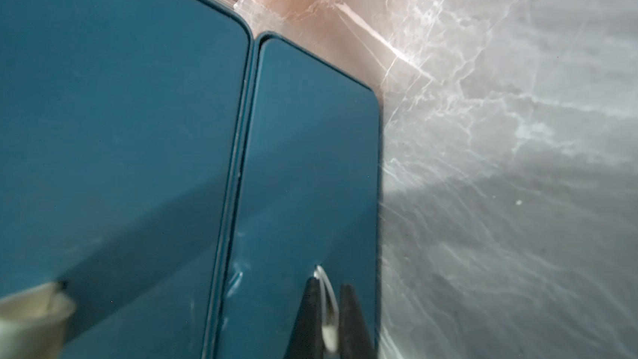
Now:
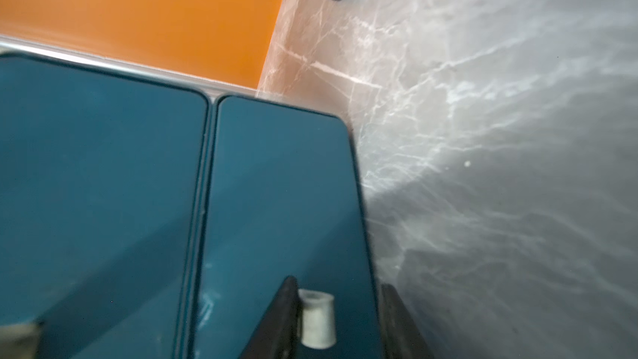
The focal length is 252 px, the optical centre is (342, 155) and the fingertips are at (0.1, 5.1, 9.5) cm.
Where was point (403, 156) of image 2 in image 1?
[443, 162]
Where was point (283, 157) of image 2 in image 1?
[321, 128]
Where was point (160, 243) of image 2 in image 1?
[194, 206]
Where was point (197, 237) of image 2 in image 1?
[231, 203]
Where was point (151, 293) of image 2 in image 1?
[184, 259]
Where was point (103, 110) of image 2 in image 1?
[126, 17]
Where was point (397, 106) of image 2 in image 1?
[449, 110]
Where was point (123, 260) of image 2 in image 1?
[154, 221]
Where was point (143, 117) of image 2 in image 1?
[176, 41]
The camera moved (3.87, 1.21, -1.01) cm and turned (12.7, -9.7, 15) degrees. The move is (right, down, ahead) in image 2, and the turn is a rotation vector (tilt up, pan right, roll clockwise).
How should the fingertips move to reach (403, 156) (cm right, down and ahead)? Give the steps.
Match in image 1: (443, 162)
Lens distortion: small
Without the rotation = (443, 162) rotated by (-12.7, 9.7, -15) degrees = (505, 186)
Disparity in x = 505 − 403 = 102 px
Pixels from centre = 505 − 342 = 163 px
Depth = (focal length × move right − pixels from centre × move ahead) / disparity = (252 × 3.87 − 163 × (-1.01)) / 102 = (975.24 − (-164.63)) / 102 = 1139.87 / 102 = 11.2 cm
Right of the camera = (x − centre x) × depth / focal length = (403 − 342) × 11.2 / 252 = 2.7 cm
Down from the camera = (y − centre y) × depth / focal length = (156 − 155) × 11.2 / 252 = 0.0 cm
From the fingertips = (right, down, depth) − fingertips = (2.7, 0.0, 11.2) − (0.1, 5.1, 9.5) = (2.6, -5.1, 1.7) cm
Between the fingers? no
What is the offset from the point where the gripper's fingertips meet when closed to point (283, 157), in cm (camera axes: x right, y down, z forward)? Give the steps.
Match in image 1: (321, 128)
Lens distortion: small
Without the rotation = (321, 128) rotated by (-12.7, 9.7, -15) degrees = (364, 184)
Disparity in x = 364 − 283 = 81 px
Pixels from centre = 364 − 342 = 22 px
Depth = (focal length × move right − pixels from centre × move ahead) / disparity = (252 × 3.87 − 22 × (-1.01)) / 81 = (975.24 − (-22.22)) / 81 = 997.46 / 81 = 12.3 cm
Right of the camera = (x − centre x) × depth / focal length = (283 − 342) × 12.3 / 252 = -2.9 cm
Down from the camera = (y − centre y) × depth / focal length = (157 − 155) × 12.3 / 252 = 0.1 cm
From the fingertips = (right, down, depth) − fingertips = (-2.9, 0.1, 12.3) − (0.1, 5.1, 9.5) = (-3.0, -5.0, 2.8) cm
Between the fingers? no
